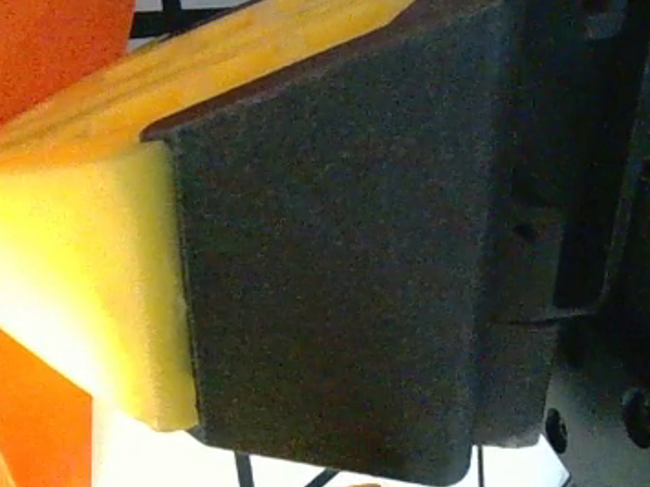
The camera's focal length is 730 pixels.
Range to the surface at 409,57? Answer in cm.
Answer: 6.5
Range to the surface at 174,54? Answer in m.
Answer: 0.094
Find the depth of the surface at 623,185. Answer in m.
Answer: 0.079
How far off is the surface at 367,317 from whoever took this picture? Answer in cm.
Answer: 7.6
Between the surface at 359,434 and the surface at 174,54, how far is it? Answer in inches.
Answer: 2.1
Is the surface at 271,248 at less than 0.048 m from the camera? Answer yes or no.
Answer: no
